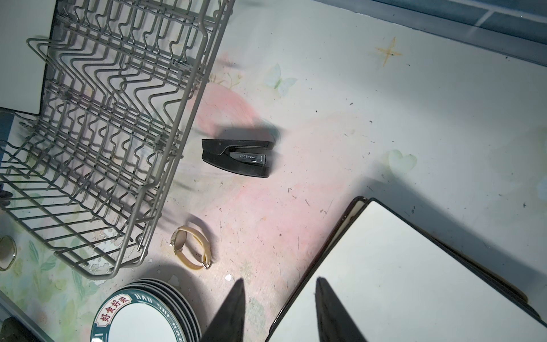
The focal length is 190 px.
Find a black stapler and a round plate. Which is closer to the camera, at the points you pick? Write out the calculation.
Black stapler: at (240, 157), depth ≈ 27.0 cm
Round plate: at (132, 309), depth ≈ 30.1 cm
Comparison: 27.0 < 30.1
Closer to the camera: black stapler
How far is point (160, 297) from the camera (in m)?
0.283
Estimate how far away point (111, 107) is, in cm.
34.2
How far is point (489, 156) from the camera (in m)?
0.229
